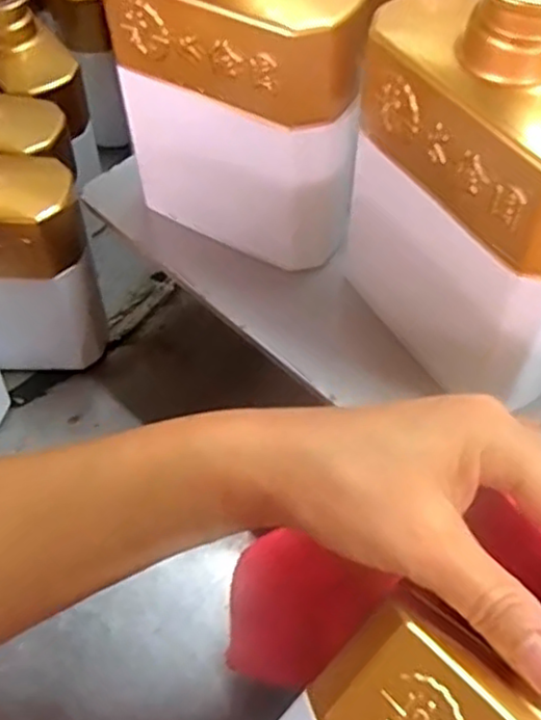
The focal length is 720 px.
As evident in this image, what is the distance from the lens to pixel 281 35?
9.98 inches

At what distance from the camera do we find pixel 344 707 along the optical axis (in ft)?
0.763

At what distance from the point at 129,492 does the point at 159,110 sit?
183 millimetres

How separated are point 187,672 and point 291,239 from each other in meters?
0.218

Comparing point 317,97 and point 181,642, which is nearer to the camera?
point 317,97

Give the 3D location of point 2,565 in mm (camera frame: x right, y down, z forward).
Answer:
(-90, 69, 243)

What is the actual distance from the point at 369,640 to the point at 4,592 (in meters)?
0.124

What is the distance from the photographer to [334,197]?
330mm

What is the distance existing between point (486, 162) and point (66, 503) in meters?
0.175

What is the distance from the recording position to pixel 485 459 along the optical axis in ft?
0.761

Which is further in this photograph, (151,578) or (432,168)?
(151,578)

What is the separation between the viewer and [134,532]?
25.0cm

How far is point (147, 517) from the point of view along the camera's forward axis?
0.814ft

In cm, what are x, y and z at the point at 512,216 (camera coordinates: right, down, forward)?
(7.6, -4.6, 22.9)

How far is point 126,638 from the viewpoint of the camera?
1.228 feet

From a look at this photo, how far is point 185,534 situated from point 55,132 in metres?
0.259

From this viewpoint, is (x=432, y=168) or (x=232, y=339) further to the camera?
(x=232, y=339)

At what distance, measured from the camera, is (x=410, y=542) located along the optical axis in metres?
0.225

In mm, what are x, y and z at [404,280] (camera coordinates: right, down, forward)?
(59, -36, 319)

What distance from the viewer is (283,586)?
12.71 inches

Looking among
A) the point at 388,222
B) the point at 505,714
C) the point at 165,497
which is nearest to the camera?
the point at 505,714

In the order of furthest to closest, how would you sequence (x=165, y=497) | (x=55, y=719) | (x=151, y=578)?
(x=151, y=578) > (x=55, y=719) > (x=165, y=497)
